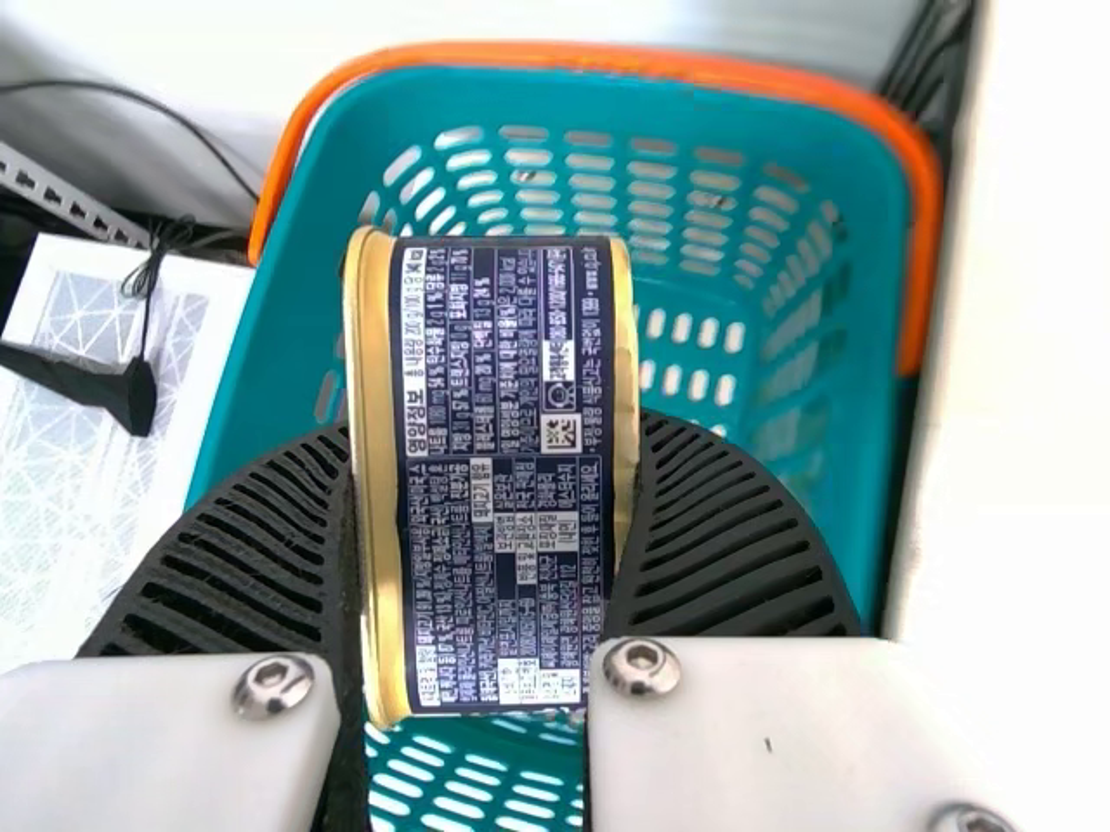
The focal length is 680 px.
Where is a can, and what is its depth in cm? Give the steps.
Location: (495, 390)
Endpoints: (484, 238), (512, 710)
Size in the image = sqrt((512 - 484)^2 + (710 - 238)^2) = 473 px
Actual size ≈ 8.1 cm
Depth = focal length * actual size / size in the image = 680 * 8.1 / 473 = 11.6 cm
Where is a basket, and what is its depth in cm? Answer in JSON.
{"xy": [772, 195], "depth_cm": 34.3}
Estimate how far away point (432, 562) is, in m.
0.113
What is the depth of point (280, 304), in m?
0.297
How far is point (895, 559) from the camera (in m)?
0.220
